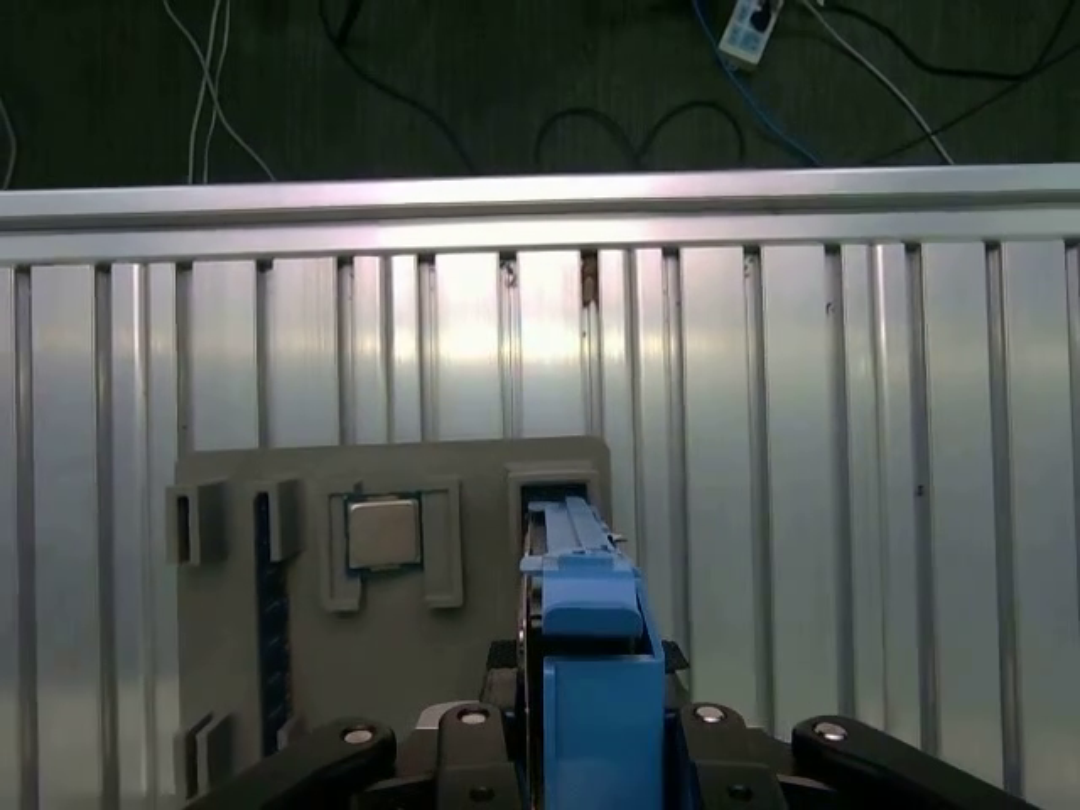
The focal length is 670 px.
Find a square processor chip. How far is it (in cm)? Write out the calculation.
Pixel: (383, 535)
Edges: (384, 496), (384, 569)
Span in the image = 569 - 496 = 73 px
Actual span: about 3.3 cm
Depth = focal length * actual span / span in the image = 670 * 3.3 / 73 = 30.3 cm
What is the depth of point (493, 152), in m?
1.172
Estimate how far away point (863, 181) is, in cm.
32.7
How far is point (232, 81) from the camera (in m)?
1.181
